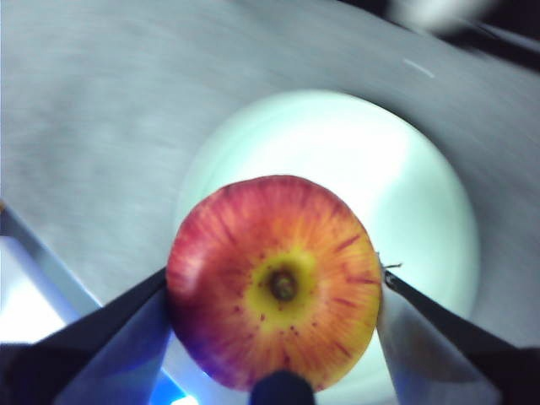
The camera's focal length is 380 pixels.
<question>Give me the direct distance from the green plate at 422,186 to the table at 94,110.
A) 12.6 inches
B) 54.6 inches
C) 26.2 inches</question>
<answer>A</answer>
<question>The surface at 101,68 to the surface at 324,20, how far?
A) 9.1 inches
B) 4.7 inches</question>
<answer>A</answer>
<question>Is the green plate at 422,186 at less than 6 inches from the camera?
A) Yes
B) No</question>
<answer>B</answer>
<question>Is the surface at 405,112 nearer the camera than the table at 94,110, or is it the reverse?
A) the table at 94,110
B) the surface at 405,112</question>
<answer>B</answer>
